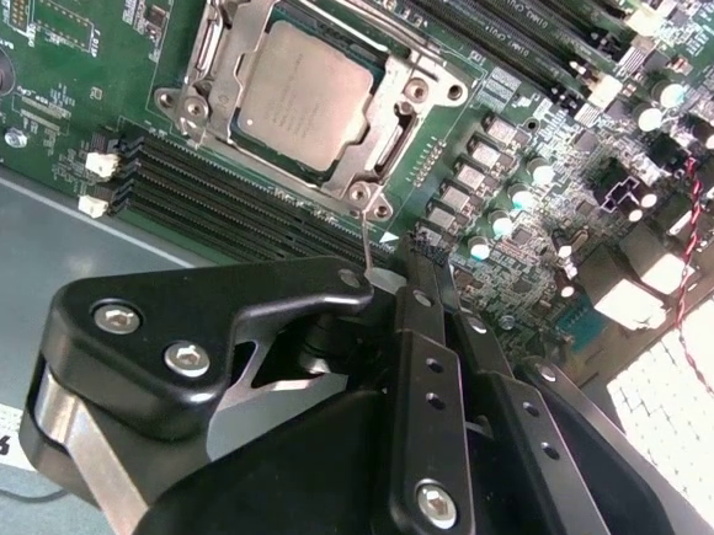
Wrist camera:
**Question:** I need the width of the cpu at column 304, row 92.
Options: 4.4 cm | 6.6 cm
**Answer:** 4.4 cm

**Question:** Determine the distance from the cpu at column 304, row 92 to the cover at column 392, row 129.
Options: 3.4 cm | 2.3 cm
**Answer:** 3.4 cm

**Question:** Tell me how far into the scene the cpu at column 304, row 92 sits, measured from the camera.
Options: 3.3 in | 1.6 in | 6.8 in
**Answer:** 6.8 in

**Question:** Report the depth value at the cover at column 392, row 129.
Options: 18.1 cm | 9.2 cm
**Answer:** 18.1 cm

